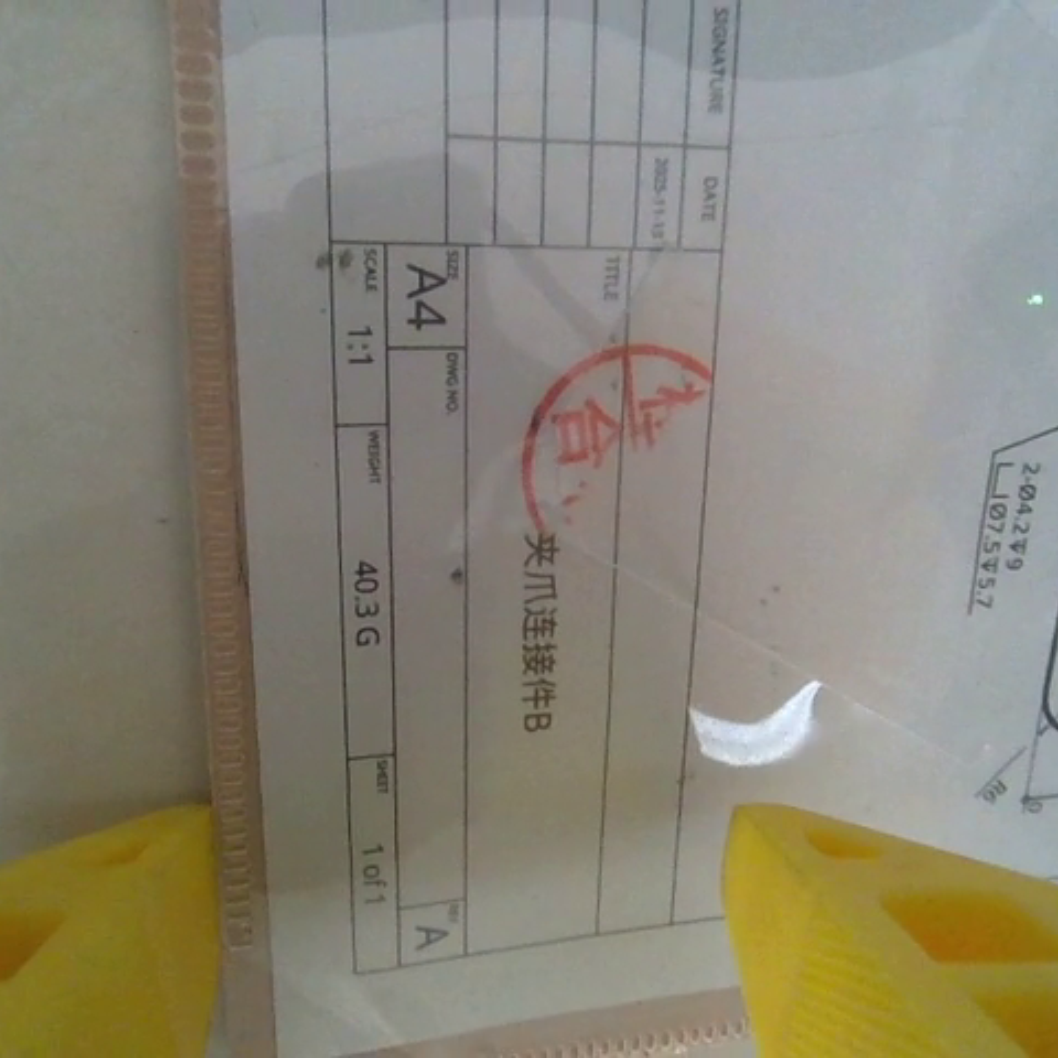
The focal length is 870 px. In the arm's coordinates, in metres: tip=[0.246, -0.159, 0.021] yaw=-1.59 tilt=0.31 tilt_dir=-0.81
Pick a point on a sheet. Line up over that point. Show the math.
Sheet: pixel (510, 441)
Where the gripper would land: (466, 814)
Offset right in the image ≈ 0.005 m
Offset up in the image ≈ 0.043 m
Image right, in the arm's axes = (cos(yaw), sin(yaw)) = (cos(-1.59), sin(-1.59)) = (-0.019, -1.000)
Image up, in the arm's axes = (-sin(yaw), cos(yaw)) = (1.000, -0.019)
Move = offset right × image right + offset up × image up = 0.005 × (-0.019, -1.000) + 0.043 × (1.000, -0.019) = (0.043, -0.006) m
Target = tip + move = (0.246, -0.159) + (0.043, -0.006) = (0.289, -0.165) m
Length of the move = √(0.043² + (-0.006)²) = 0.043 m
Lined up to begin with (within 0.02 m)? 0.043 ≥ 0.02, so no
